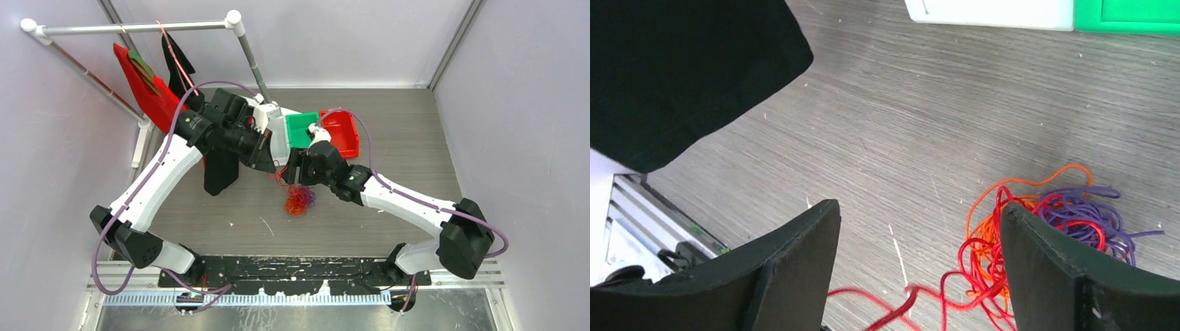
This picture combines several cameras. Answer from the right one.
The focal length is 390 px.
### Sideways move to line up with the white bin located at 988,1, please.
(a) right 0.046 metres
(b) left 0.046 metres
a

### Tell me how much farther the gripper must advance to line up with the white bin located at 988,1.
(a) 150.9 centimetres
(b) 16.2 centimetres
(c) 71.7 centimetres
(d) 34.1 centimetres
b

